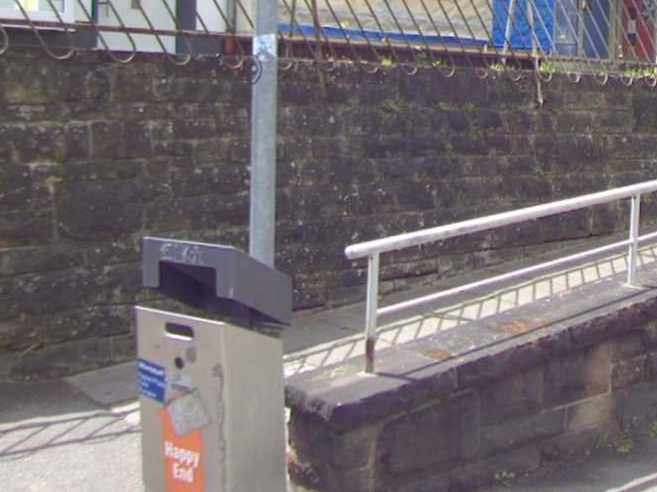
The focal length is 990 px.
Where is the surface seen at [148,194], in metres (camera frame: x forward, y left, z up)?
(5.35, 0.95, 0.27)

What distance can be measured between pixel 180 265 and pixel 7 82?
1305mm

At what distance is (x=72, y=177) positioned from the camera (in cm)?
526

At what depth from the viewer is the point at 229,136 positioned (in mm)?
5859

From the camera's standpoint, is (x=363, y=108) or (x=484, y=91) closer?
(x=363, y=108)

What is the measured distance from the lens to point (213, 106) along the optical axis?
580cm

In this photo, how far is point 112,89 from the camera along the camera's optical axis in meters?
5.41

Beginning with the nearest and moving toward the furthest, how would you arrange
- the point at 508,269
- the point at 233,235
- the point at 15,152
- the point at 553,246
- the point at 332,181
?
the point at 15,152 → the point at 233,235 → the point at 332,181 → the point at 508,269 → the point at 553,246

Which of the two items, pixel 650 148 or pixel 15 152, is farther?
pixel 650 148

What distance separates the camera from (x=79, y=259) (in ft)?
17.3

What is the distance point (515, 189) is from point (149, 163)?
299cm

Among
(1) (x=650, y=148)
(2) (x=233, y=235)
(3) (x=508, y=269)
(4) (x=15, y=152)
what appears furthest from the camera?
(1) (x=650, y=148)

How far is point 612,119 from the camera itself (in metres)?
7.97

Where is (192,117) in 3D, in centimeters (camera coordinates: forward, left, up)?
(570, 77, 71)

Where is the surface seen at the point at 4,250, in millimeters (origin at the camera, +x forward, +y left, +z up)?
(5034, 1578, -11)

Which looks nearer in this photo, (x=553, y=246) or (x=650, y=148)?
(x=553, y=246)

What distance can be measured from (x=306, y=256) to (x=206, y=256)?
2.29 feet

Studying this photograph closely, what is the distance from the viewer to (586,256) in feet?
22.9

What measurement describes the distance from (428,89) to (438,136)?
0.32 metres

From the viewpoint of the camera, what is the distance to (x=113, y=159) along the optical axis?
5398mm

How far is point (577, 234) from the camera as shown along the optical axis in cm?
760

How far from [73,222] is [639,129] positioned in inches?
196

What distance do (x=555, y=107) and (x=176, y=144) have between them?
327 centimetres
